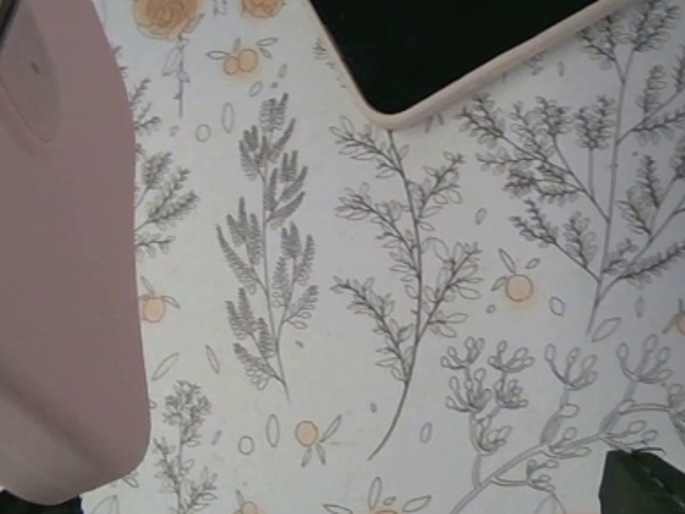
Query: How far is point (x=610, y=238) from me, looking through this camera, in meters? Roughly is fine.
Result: 0.25 meters
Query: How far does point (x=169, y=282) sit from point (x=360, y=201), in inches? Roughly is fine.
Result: 3 inches
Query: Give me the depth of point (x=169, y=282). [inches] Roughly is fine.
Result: 11 inches
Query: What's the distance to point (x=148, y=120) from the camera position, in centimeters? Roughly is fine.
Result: 29 centimeters
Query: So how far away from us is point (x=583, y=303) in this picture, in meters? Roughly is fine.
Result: 0.25 meters
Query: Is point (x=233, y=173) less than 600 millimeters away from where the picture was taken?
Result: yes
